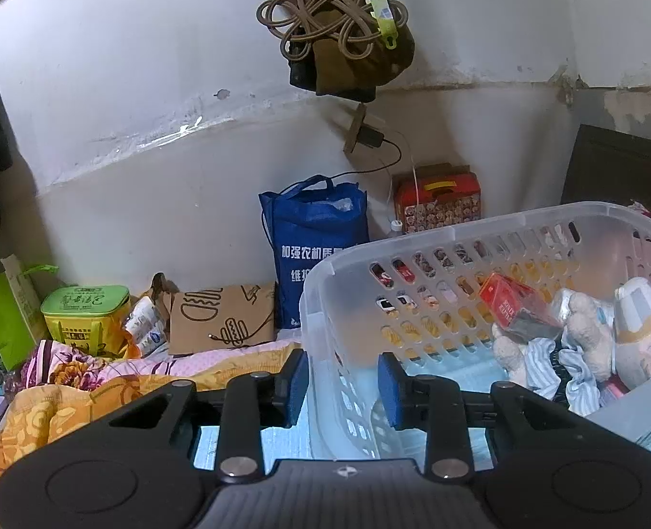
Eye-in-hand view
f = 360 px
Seen from the camera, of point (513, 296) and point (74, 253) the further one is point (74, 253).
The actual distance between point (448, 92) and point (339, 228) is close to 0.523 meters.
Comparing point (169, 114) and point (389, 284), the more distant object is point (169, 114).
